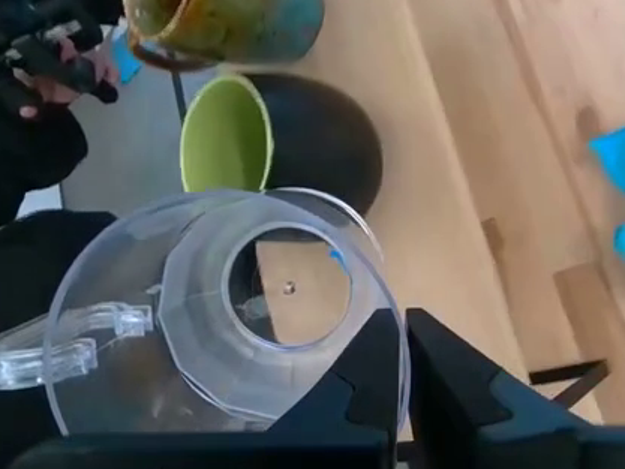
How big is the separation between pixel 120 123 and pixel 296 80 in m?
2.829

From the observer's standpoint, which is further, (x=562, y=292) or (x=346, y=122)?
(x=562, y=292)

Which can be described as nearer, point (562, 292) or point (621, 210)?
point (621, 210)

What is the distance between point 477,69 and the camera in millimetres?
436

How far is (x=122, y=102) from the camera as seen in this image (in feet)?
9.294

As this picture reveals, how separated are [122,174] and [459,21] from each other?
2.680 m

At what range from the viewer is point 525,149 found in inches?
15.82

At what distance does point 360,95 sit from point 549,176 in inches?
6.87

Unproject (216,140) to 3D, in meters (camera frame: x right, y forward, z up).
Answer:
(-0.059, 0.312, 0.059)

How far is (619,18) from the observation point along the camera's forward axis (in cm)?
34.9

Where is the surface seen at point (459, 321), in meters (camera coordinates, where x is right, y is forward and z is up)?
(0.089, 0.286, -0.053)

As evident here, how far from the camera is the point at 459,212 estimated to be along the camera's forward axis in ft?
0.938

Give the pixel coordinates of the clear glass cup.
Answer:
[230, 306]

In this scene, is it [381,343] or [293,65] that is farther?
[293,65]

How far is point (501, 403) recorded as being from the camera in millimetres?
62

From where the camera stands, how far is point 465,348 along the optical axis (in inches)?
3.19

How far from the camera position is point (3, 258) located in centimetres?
75.3

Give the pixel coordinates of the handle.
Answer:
(27, 349)

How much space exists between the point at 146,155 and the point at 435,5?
237.9cm
